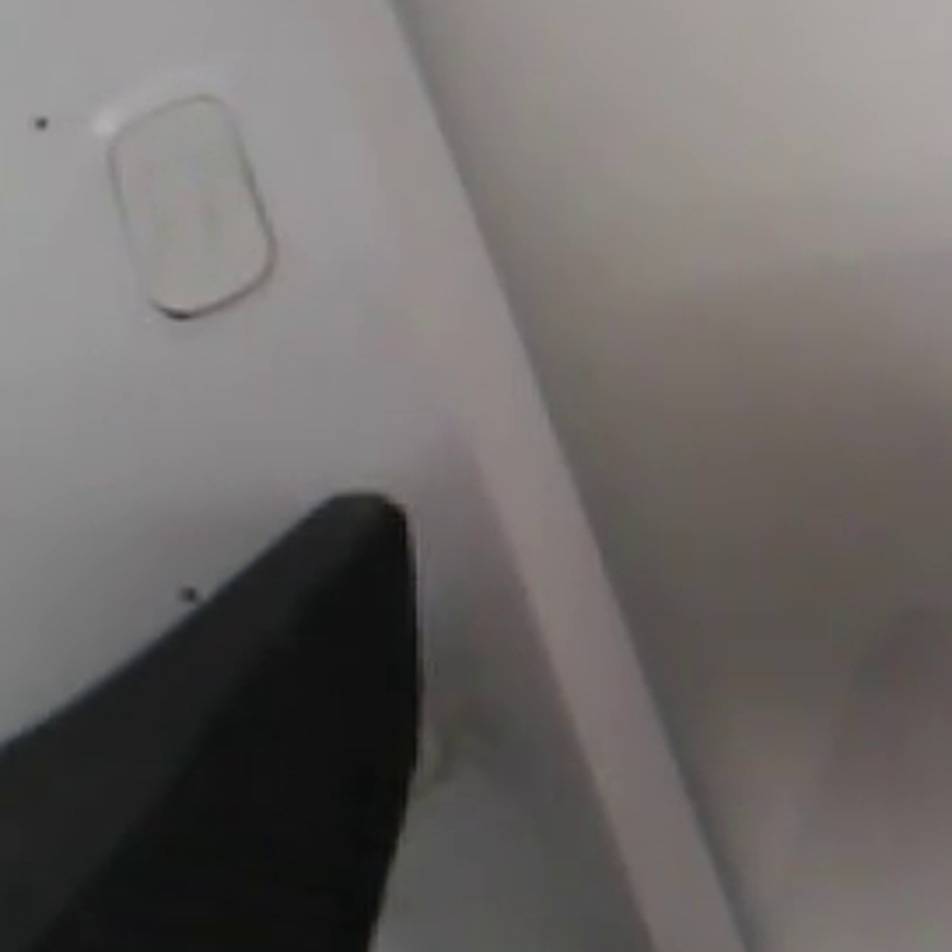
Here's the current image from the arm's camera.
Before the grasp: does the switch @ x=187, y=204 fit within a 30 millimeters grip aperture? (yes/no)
Yes
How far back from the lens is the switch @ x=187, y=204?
From the look of it, the switch @ x=187, y=204 is 142 millimeters from the camera.
